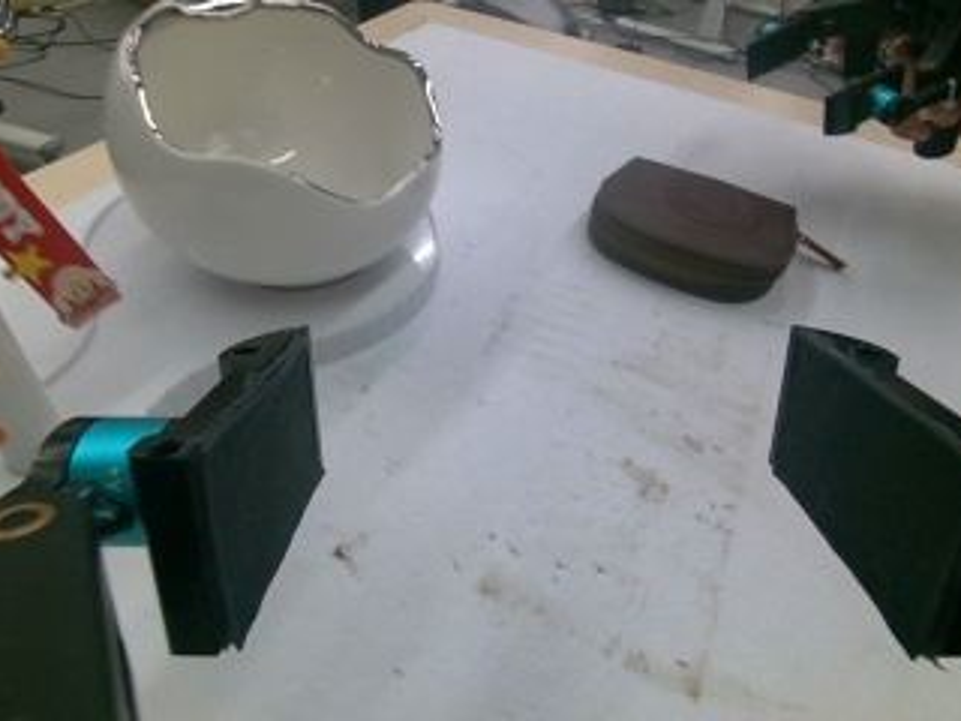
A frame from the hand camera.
Input: On which side should I place a label so it stays clear of the brown pouch, right or left?
1: right
2: left
Output: 2
Input: Someone sees this photo directly on a screen. Which half, right or left, should they look at to find the brown pouch?
1: right
2: left
Output: 1
Input: Which side of the image, left or right, is farther from the white bowl at [274, 127]?
1: right
2: left
Output: 1
Input: Poking the white bowl at [274, 127] so it moves away from the image's vertical centre line: left or right side?
1: right
2: left
Output: 1
